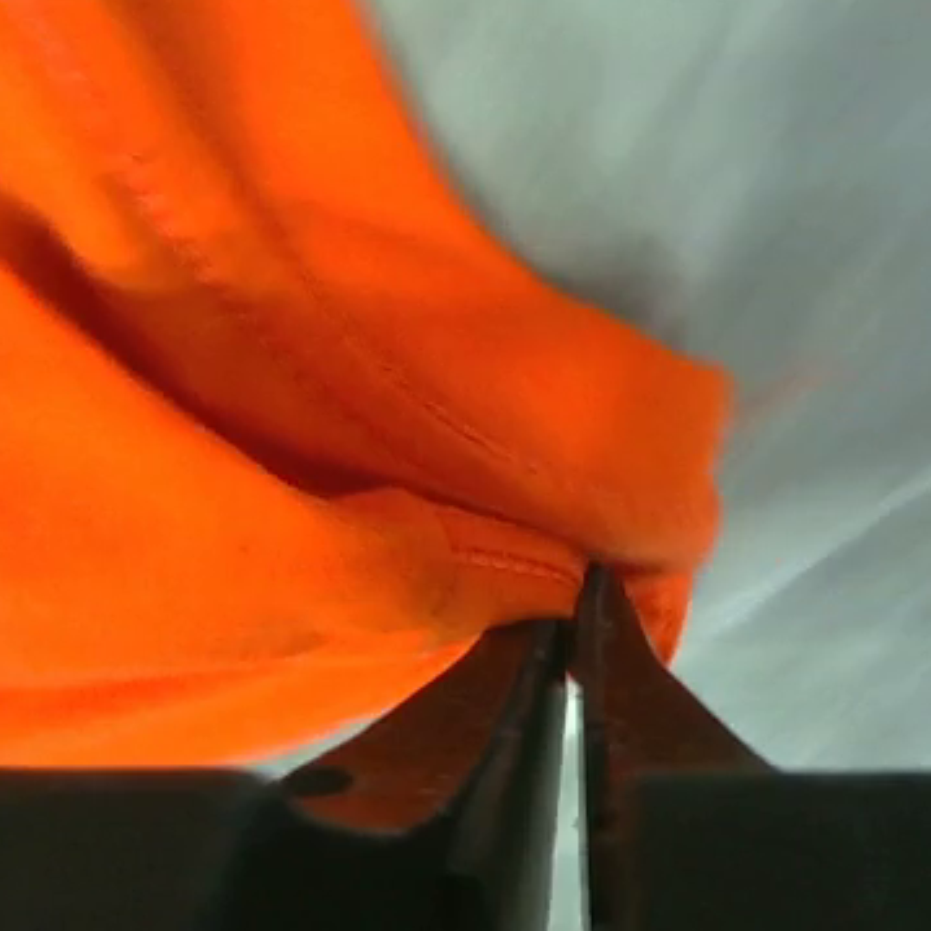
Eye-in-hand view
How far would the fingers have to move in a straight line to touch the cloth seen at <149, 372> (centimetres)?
6.5 cm
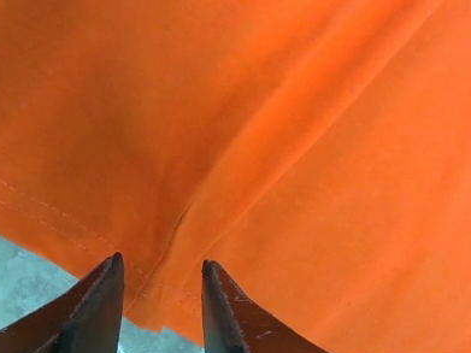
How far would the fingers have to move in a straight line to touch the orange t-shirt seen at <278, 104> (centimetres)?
7.2 cm
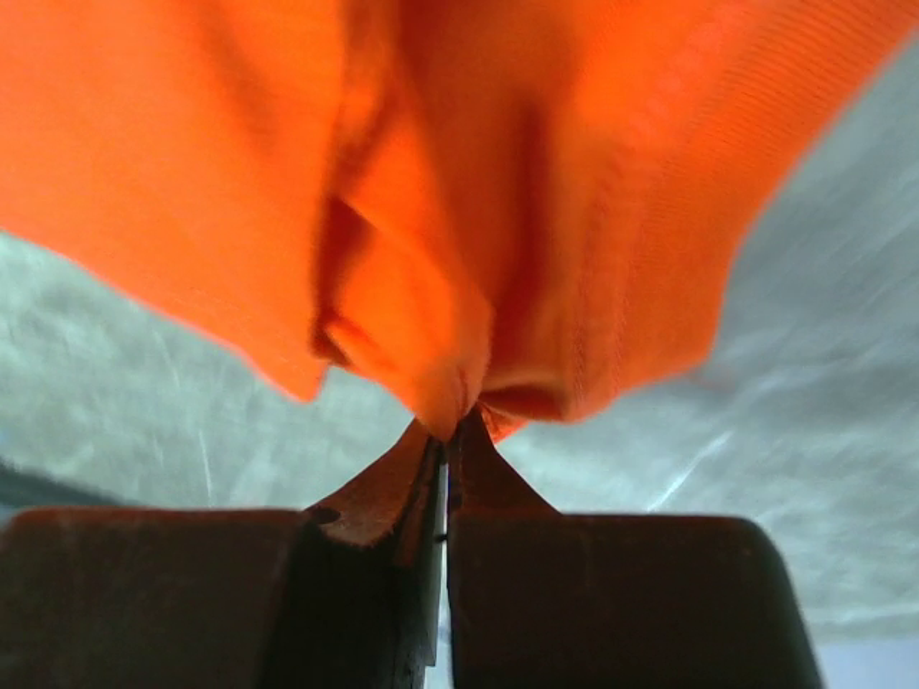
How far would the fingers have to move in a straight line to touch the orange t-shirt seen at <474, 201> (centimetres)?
6.3 cm
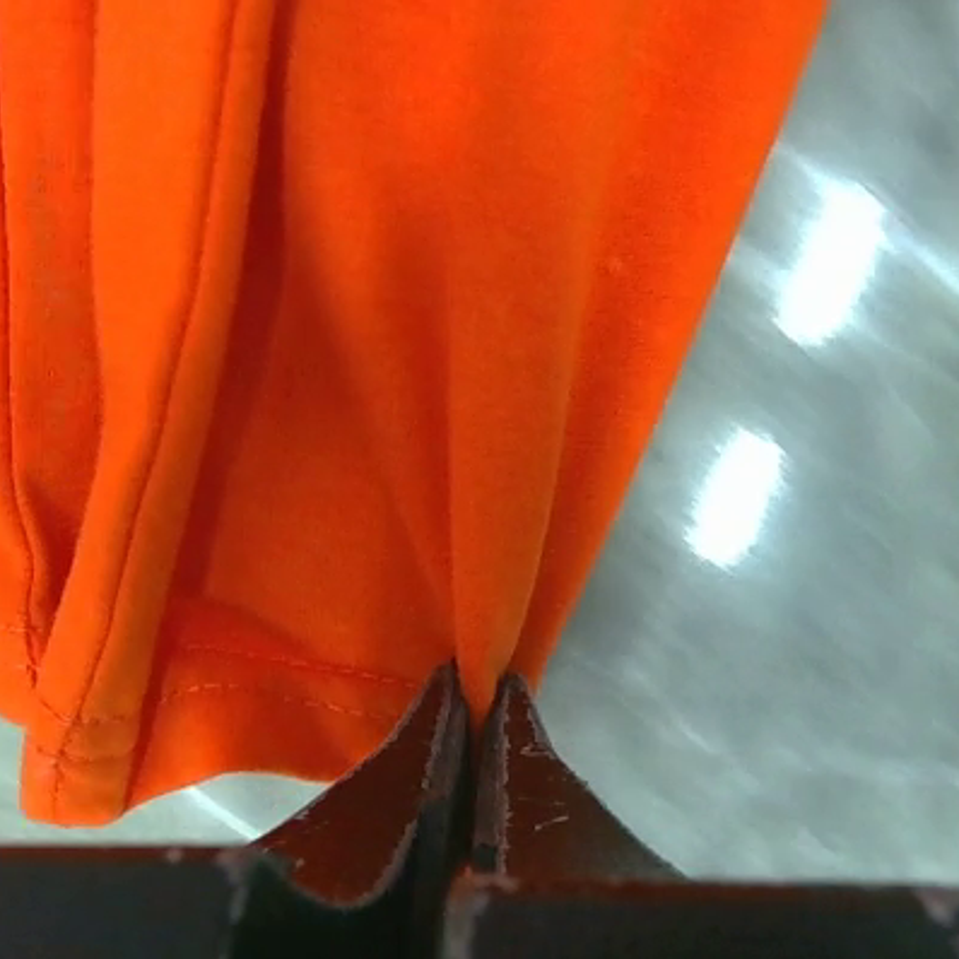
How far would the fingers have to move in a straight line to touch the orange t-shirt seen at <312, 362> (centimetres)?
5.7 cm
